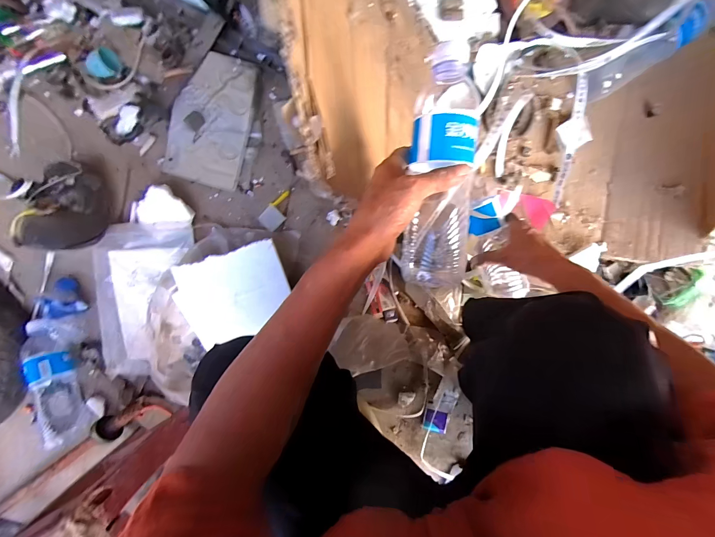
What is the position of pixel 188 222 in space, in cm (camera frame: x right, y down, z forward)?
(-30.4, -8.2, 55.4)

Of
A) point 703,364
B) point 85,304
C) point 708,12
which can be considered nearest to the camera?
point 703,364

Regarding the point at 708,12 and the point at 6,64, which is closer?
the point at 708,12

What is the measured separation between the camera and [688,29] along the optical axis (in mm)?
434

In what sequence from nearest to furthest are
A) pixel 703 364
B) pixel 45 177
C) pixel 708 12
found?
pixel 703 364, pixel 708 12, pixel 45 177

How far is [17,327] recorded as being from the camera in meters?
0.55

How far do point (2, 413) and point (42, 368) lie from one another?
15.5 cm

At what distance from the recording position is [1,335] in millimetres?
540

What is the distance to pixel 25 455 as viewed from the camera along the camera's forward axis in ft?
2.03

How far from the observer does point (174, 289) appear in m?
0.53

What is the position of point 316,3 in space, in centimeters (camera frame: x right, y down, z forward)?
(-4.3, -28.0, 32.6)

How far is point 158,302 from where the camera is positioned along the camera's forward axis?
1.770ft

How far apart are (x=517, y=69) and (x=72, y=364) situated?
929mm

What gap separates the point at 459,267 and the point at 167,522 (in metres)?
0.29

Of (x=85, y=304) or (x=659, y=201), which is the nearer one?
(x=659, y=201)

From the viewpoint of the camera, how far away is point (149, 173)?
58.1cm

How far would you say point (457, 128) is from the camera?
27.6cm

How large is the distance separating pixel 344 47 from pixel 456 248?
0.27 m

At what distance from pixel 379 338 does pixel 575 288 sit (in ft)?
0.98

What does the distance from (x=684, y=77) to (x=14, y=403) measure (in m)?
1.33

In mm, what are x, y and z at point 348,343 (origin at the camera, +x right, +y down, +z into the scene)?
(-16, 135, 559)

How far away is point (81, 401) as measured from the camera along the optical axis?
598mm
